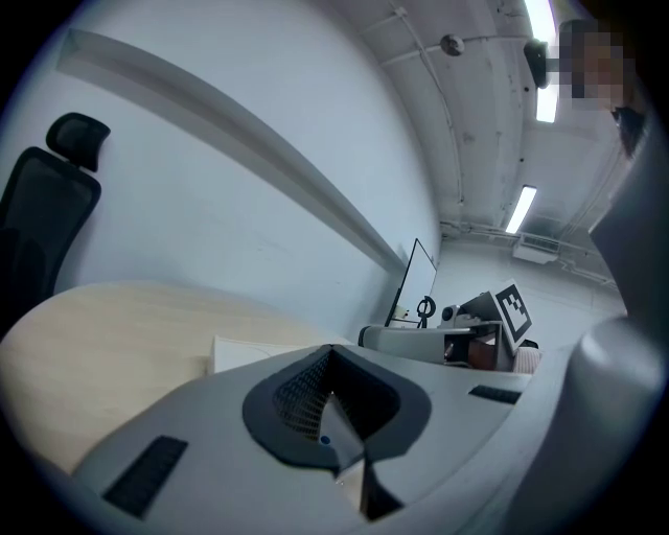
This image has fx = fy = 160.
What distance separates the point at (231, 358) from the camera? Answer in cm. The distance from the camera to the point at (231, 358) is 21.2 cm.
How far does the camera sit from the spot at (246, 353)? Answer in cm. Seen from the camera, the spot at (246, 353) lies at a depth of 24.6 cm.
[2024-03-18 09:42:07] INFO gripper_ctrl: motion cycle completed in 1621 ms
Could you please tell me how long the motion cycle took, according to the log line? The motion cycle took 1621 ms.
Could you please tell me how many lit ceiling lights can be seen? There are two lit ceiling lights in view.
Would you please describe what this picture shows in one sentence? A fisheye view shows a white room with a pale wooden tabletop, grey and black equipment in the foreground, and a black-and-white square marker in the background.
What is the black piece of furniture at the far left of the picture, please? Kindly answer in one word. Chair
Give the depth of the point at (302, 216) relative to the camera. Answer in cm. From the viewpoint of this photo, the point at (302, 216) is 91.8 cm away.
